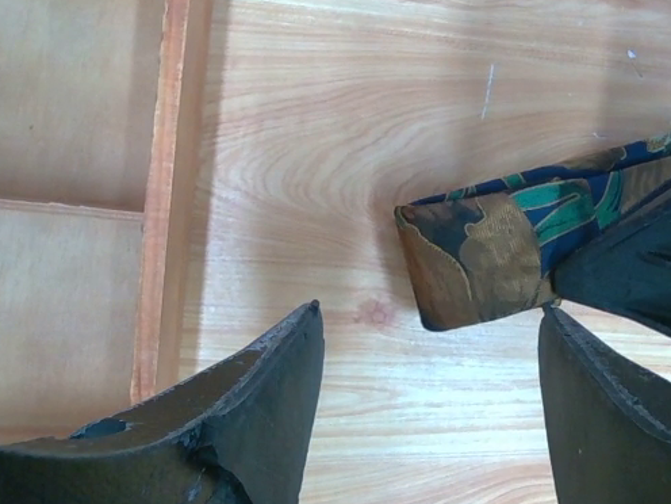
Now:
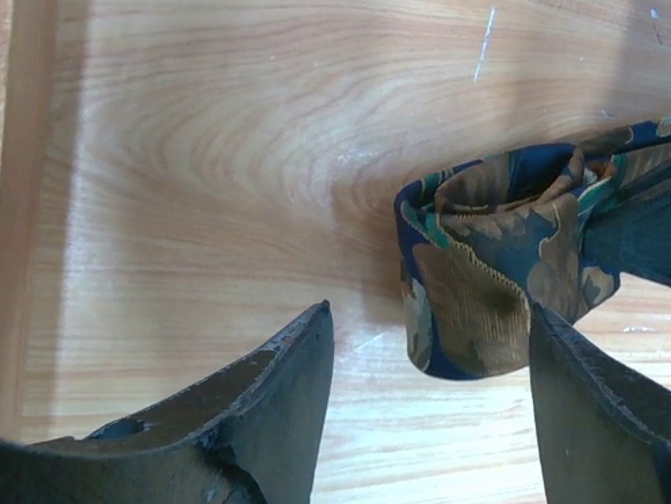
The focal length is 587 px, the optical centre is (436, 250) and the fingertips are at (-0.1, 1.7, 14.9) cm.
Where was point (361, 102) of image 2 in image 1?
[397, 139]
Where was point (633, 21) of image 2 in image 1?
[613, 61]
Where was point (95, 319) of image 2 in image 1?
[224, 293]
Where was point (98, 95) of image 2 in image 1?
[225, 146]
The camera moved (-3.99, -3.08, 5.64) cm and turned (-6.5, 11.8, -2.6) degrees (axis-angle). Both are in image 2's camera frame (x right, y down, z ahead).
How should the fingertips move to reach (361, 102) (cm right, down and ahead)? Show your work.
Same point in image 1: (397, 139)
Lens distortion: small
Corrected for the turn = (397, 139) rotated by (6.5, -11.8, 2.6) degrees = (276, 58)
Parallax in x = 276 − 361 = -85 px
Pixels from centre = 276 − 436 = -160 px
Depth = (focal length × move right − pixels from centre × move ahead) ÷ parallax = (587 × (-3.99) − (-160) × 5.64) ÷ (-85) = (-2342.13 − (-902.4)) ÷ (-85) = -1439.73 ÷ (-85) = 16.9 cm
Right of the camera = (x − centre x) × depth ÷ focal length = (361 − 436) × 16.9 ÷ 587 = -2.2 cm
Down from the camera = (y − centre y) × depth ÷ focal length = (102 − 250) × 16.9 ÷ 587 = -4.3 cm
From the fingertips = (right, down, depth) − fingertips = (-2.2, -4.3, 16.9) − (-0.1, 1.7, 14.9) = (-2.1, -6.0, 2.0) cm
Would closing now pinch that exact spot? no
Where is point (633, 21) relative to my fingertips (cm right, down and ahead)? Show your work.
Same point in image 1: (613, 61)
Lens distortion: small
Corrected for the turn = (613, 61) rotated by (6.5, -11.8, 2.6) degrees = (502, 0)
Parallax in x = 502 − 633 = -131 px
Pixels from centre = 502 − 436 = 66 px
Depth = (focal length × move right − pixels from centre × move ahead) ÷ parallax = (587 × (-3.99) − 66 × 5.64) ÷ (-131) = (-2342.13 − 372.24) ÷ (-131) = -2714.37 ÷ (-131) = 20.7 cm
Right of the camera = (x − centre x) × depth ÷ focal length = (633 − 436) × 20.7 ÷ 587 = 6.9 cm
Down from the camera = (y − centre y) × depth ÷ focal length = (21 − 250) × 20.7 ÷ 587 = -8.1 cm
From the fingertips = (right, down, depth) − fingertips = (6.9, -8.1, 20.7) − (-0.1, 1.7, 14.9) = (7.0, -9.8, 5.8) cm
Would closing now pinch that exact spot? no
